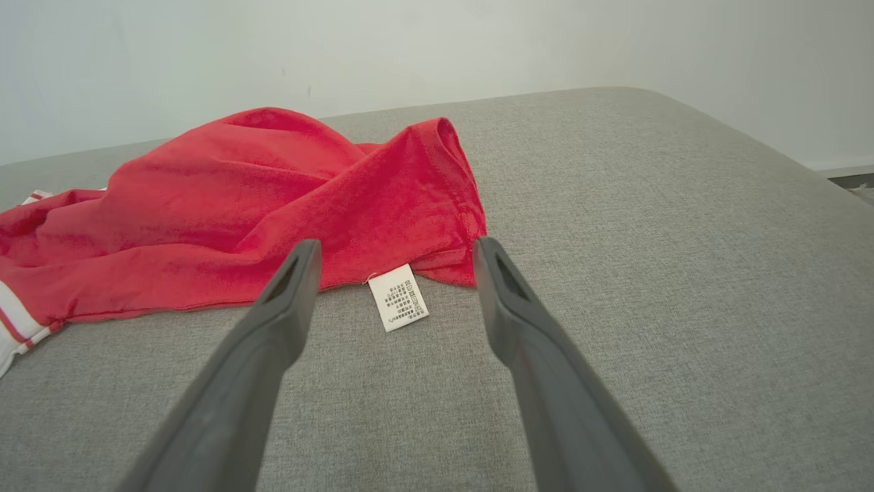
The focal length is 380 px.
What depth does the camera see the white label at?
A: 46 centimetres
B: 31 centimetres
C: 67 centimetres
D: 21 centimetres
Answer: D
Measured side to side, is the white label larger than 5 centimetres?
A: Yes
B: No
Answer: B
